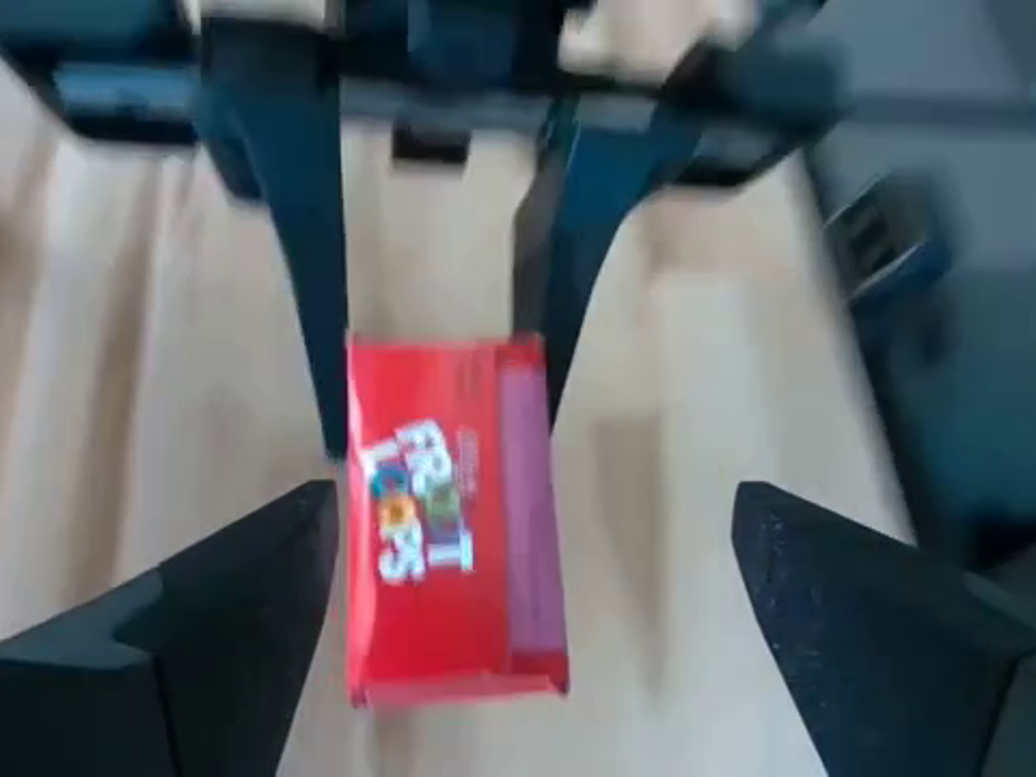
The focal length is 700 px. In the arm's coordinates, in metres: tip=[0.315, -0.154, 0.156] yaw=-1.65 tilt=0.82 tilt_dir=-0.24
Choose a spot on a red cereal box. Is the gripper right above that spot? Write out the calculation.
Red cereal box: pixel (456, 585)
Spot straight below the gripper: (523, 544)
Offset right in the image ~ -0.012 m
Offset up in the image ~ -0.008 m
Image right, in the arm's axes = (cos(yaw), sin(yaw)) = (cos(-1.65), sin(-1.65)) = (-0.079, -0.997)
Image up, in the arm's axes = (-sin(yaw), cos(yaw)) = (0.997, -0.079)
Move = offset right * image right + offset up * image up = -0.012 * (-0.079, -0.997) + (-0.008) * (0.997, -0.079) = (-0.007, 0.013) m
New position = tip + move = (0.315, -0.154) + (-0.007, 0.013) = (0.308, -0.141) m
Distance to move = sqrt((-0.007)**2 + 0.013**2) = 0.015 m
Lined up (within 0.02 m)? 0.015 < 0.02, so yes
